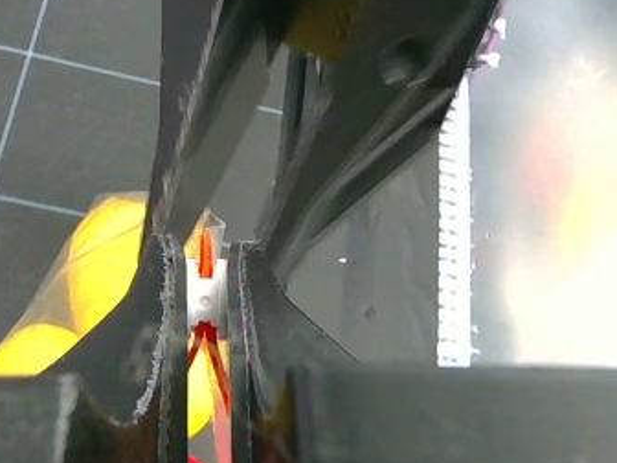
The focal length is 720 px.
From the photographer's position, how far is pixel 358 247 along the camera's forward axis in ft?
1.610

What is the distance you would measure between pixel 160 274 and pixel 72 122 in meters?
0.371

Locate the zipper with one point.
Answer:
[204,271]

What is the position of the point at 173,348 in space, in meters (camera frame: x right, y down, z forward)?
(-0.017, 0.015, 0.091)

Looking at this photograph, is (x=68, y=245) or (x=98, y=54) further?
(x=98, y=54)

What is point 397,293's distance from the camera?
489 millimetres

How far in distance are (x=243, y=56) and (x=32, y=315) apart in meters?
0.291

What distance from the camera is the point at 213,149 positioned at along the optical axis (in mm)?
182

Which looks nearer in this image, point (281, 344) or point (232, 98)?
point (281, 344)

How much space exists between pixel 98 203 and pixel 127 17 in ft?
0.474

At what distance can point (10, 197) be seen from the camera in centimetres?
42.8

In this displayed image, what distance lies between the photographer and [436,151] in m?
0.527

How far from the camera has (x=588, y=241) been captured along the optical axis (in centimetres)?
55.1

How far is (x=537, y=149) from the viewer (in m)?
0.564

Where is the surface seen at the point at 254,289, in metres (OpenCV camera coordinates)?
(-0.008, 0.009, 0.111)

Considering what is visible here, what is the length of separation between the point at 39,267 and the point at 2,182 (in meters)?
0.059

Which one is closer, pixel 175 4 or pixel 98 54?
pixel 175 4

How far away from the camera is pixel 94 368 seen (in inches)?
3.17
